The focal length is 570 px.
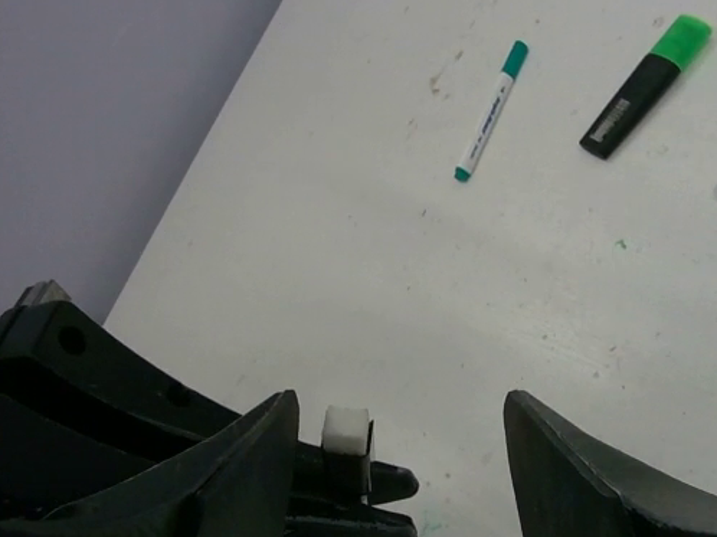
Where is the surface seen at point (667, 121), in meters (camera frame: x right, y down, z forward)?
(0.203, -0.097, 0.362)

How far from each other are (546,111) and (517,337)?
0.176 meters

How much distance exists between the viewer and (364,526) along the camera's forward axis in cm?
16.0

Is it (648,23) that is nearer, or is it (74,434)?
(74,434)

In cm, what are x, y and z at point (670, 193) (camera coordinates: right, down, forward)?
(19.6, -4.8, 34.3)

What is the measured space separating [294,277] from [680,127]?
0.330 m

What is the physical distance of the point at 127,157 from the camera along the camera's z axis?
694 mm

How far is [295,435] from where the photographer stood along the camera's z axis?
13.9 centimetres

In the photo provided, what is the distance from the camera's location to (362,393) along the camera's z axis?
43.0 cm

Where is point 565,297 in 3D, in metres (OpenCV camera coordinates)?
(0.135, 0.019, 0.360)

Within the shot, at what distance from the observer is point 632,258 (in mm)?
343

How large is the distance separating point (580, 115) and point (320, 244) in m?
0.243

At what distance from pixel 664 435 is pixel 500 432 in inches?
3.88

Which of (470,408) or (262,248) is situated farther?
(262,248)

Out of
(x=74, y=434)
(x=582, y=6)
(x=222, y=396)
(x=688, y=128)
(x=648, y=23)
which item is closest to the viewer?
(x=74, y=434)

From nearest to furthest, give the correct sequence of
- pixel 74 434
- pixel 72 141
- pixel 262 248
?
1. pixel 74 434
2. pixel 262 248
3. pixel 72 141

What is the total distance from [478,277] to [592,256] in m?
0.082

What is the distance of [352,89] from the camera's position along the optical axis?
57.2 centimetres

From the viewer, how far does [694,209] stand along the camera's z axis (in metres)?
0.331

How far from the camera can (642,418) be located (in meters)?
0.305

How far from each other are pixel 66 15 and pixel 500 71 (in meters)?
0.447

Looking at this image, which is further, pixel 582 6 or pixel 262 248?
pixel 262 248

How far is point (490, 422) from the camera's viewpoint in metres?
0.359
